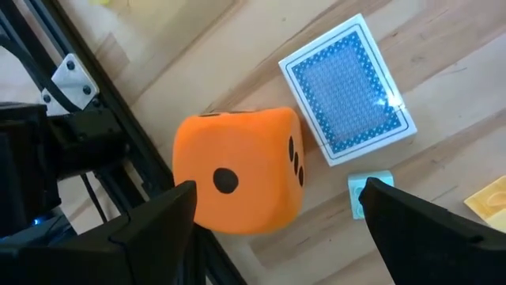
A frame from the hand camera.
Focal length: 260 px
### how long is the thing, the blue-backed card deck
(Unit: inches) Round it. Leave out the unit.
4

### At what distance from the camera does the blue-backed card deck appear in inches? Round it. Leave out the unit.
7

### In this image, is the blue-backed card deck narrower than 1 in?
nope

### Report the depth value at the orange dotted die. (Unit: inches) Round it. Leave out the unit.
6

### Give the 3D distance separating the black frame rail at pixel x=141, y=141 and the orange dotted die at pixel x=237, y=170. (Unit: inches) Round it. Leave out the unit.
6

